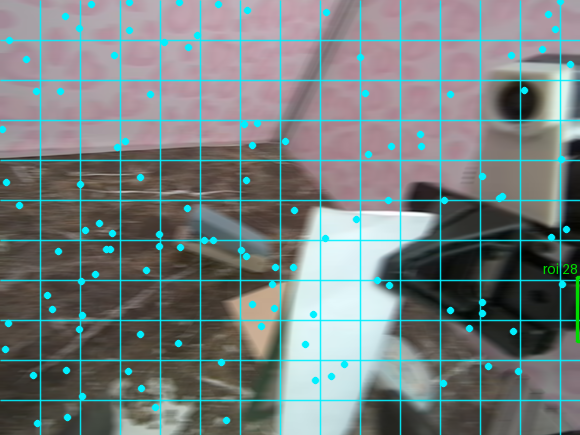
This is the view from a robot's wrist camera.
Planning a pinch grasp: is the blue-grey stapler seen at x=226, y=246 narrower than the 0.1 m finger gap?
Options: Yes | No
Yes
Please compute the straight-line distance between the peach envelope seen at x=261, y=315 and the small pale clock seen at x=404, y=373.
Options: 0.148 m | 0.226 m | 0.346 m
0.226 m
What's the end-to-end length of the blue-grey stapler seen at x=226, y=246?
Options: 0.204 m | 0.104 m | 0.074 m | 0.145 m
0.145 m
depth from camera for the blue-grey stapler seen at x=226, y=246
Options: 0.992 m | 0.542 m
0.542 m
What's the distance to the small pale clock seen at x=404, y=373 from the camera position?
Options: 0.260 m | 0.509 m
0.509 m
